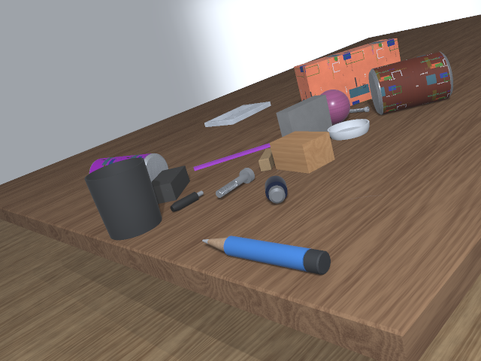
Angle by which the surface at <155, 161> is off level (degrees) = 90
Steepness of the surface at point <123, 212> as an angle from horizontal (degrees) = 88
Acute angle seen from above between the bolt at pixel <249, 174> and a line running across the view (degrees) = 51
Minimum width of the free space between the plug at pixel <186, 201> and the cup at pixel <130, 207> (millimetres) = 13
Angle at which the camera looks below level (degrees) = 17
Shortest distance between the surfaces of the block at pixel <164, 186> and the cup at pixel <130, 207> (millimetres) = 34
